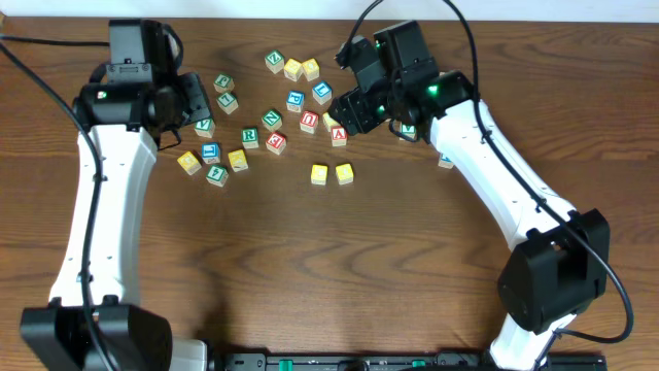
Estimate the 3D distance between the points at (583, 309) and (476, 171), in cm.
18.6
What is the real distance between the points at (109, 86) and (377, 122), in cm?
38.6
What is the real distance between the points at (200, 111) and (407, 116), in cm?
29.0
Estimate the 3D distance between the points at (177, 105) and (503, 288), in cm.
45.3
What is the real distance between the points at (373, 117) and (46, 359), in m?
0.513
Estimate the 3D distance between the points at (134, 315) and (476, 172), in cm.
37.1
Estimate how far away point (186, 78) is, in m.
0.653
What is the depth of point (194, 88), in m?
0.656
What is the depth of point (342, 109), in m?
0.718
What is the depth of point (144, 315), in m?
0.424
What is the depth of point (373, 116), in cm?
72.2
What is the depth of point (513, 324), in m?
0.584
